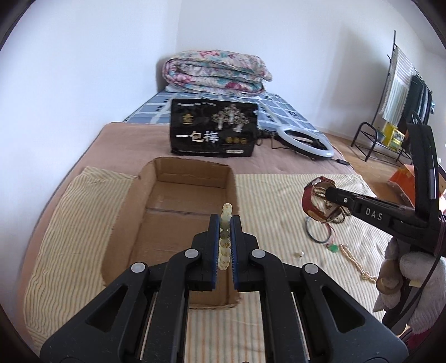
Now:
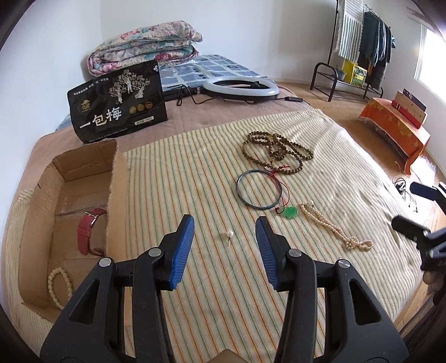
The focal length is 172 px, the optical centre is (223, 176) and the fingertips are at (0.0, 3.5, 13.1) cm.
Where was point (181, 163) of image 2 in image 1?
[268, 198]
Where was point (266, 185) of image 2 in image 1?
[322, 227]
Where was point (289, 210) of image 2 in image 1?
[333, 246]
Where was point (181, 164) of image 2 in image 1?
[269, 198]
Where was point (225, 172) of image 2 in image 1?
[298, 213]
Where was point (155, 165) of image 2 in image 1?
[249, 194]
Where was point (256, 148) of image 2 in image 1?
[318, 200]
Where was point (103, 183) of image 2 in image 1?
[202, 195]
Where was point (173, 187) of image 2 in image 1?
[265, 215]
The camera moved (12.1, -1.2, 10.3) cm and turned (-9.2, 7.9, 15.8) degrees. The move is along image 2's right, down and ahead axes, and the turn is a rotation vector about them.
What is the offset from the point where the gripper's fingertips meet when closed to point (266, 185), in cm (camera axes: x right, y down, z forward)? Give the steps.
In image 1: (322, 227)
Lens distortion: too large to triangulate
Depth by eye ~ 25.1 cm
Right of the camera ~ 6.4 cm
Down from the camera ~ 1.4 cm
Offset = (right, down, depth) - fingertips = (6.4, 1.4, 25.1) - (0.0, 3.5, 13.1) = (6.4, -2.1, 12.0) cm
Would the fingertips close on that exact spot? no
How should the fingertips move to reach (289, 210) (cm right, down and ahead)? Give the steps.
In image 1: (333, 246)
Lens distortion: too large to triangulate
Depth by eye ~ 22.4 cm
Right of the camera ~ 9.2 cm
Down from the camera ~ 4.8 cm
Offset = (right, down, depth) - fingertips = (9.2, 4.8, 22.4) - (0.0, 3.5, 13.1) = (9.2, 1.3, 9.3) cm
Would the fingertips close on that exact spot? no
